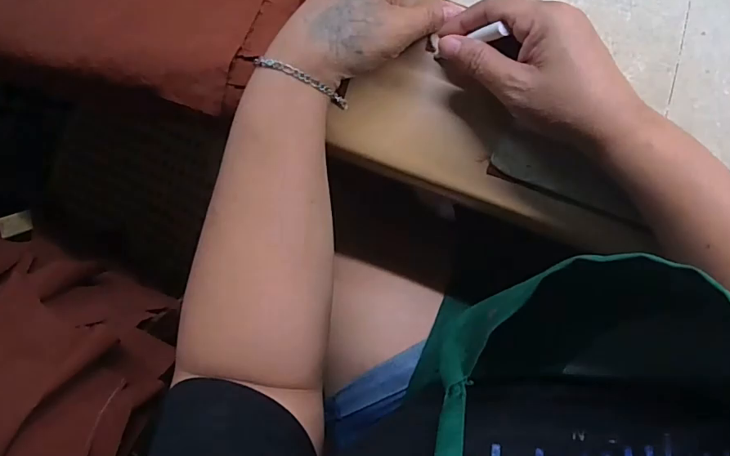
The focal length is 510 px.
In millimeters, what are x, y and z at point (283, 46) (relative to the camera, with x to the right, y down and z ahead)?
(-44, -94, 249)

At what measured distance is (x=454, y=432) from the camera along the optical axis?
0.587 ft

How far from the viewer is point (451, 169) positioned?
0.289m

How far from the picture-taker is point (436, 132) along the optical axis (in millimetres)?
290

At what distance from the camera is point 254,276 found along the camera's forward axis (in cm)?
25.4

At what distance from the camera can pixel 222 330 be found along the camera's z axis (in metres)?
0.255

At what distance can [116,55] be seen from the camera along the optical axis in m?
0.312

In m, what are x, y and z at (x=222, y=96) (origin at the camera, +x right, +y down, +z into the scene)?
(-0.093, -0.083, 0.306)

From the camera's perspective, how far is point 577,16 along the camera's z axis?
0.698 feet

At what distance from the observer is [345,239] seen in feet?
5.585

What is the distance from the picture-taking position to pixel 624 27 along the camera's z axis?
26.5 cm

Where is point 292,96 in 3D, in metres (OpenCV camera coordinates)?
(-0.037, -0.066, 0.247)
